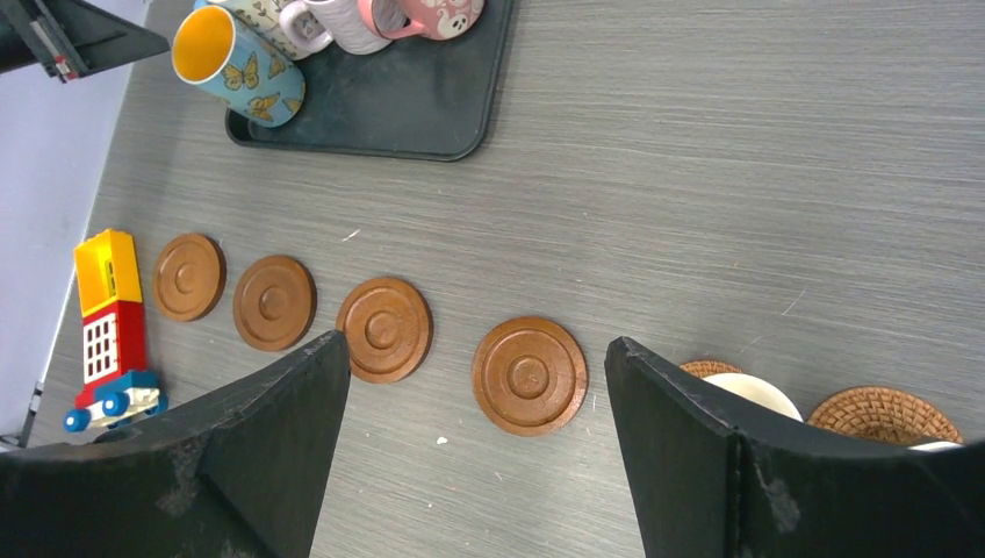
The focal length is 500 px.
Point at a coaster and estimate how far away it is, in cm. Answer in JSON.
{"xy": [527, 363], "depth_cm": 46.9}
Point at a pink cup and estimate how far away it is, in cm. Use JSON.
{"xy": [439, 28], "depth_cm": 52.6}
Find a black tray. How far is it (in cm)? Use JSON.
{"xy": [398, 104], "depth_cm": 56.0}
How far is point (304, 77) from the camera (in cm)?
60.9
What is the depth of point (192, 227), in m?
0.635
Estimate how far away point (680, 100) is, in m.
0.465
